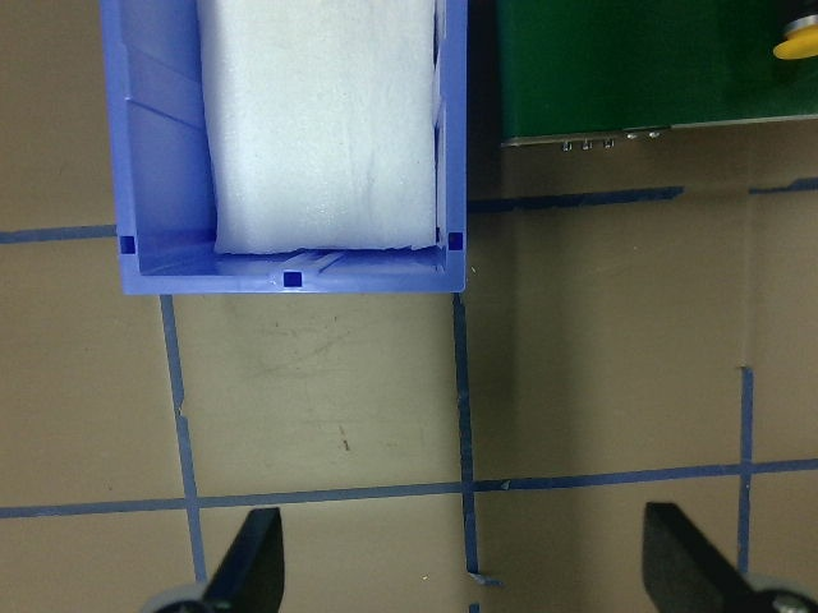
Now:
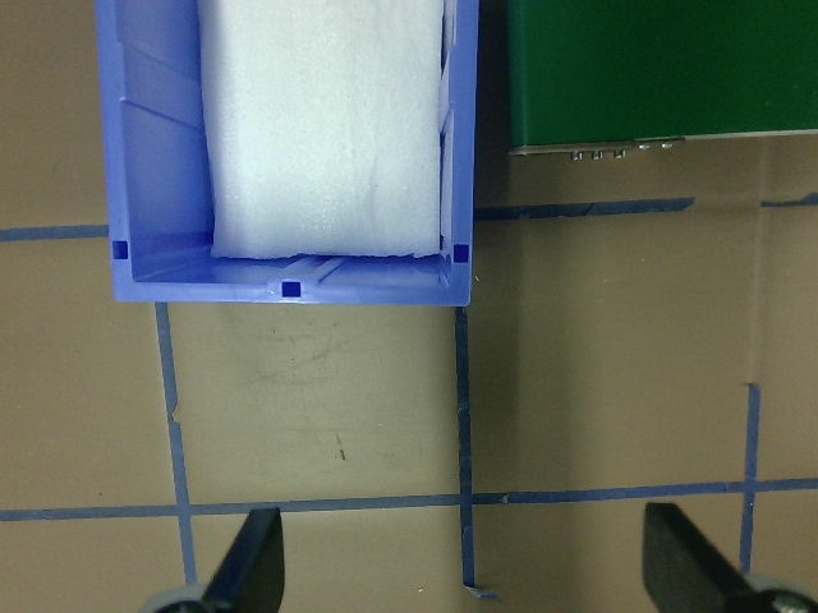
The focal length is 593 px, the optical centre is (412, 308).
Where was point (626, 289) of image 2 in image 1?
[620, 276]
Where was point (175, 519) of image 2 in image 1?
[184, 512]
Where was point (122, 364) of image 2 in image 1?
[129, 361]
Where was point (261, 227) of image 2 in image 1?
[262, 223]
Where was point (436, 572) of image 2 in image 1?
[440, 559]
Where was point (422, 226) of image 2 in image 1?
[418, 219]
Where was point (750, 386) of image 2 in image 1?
[744, 369]
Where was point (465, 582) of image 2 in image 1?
[469, 569]
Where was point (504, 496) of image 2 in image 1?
[505, 482]
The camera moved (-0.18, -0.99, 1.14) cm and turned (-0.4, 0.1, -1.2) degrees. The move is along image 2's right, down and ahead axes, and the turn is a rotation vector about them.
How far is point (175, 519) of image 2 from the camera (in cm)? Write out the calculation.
Match in image 1: (184, 512)
Lens distortion: small
With the camera's turn undone = (184, 512) rotated by (0.4, -0.1, 1.2) degrees = (179, 503)
Shift in y = 503 - 519 = -16 px
Pixels from centre = 503 - 308 = 195 px
Depth = (focal length * move down - pixels from centre * move ahead) / shift = (593 * (-0.99) - 195 * 1.14) / (-16) = (-587.07 - 222.3) / (-16) = -809.37 / (-16) = 50.6 cm
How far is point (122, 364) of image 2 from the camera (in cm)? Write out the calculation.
Match in image 1: (129, 361)
Lens distortion: small
With the camera's turn undone = (129, 361) rotated by (0.4, -0.1, 1.2) degrees = (127, 351)
Shift in y = 351 - 364 = -13 px
Pixels from centre = 351 - 308 = 43 px
Depth = (focal length * move down - pixels from centre * move ahead) / shift = (593 * (-0.99) - 43 * 1.14) / (-13) = (-587.07 - 49.02) / (-13) = -636.09 / (-13) = 48.9 cm
